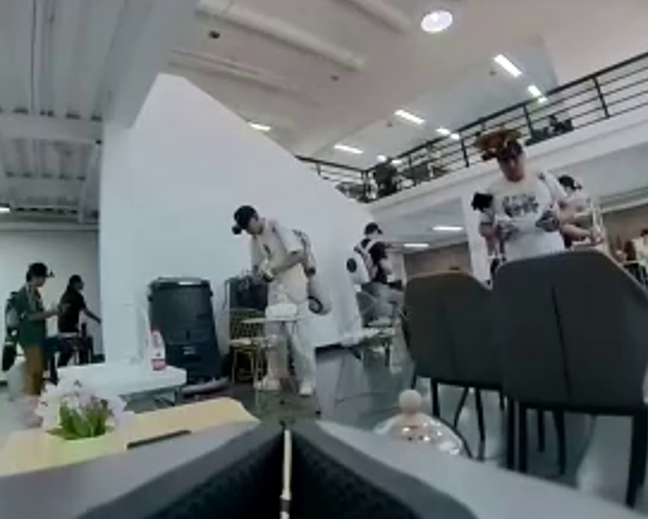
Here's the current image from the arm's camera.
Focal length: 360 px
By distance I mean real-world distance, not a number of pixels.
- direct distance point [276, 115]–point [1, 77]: 6.96 m
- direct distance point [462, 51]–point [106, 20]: 6.70 m
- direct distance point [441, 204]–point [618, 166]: 3.26 m
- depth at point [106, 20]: 1.80 m
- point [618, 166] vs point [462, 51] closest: Point [618, 166]
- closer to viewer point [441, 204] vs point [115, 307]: Point [115, 307]
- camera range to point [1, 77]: 1.95 m
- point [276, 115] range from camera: 8.45 m
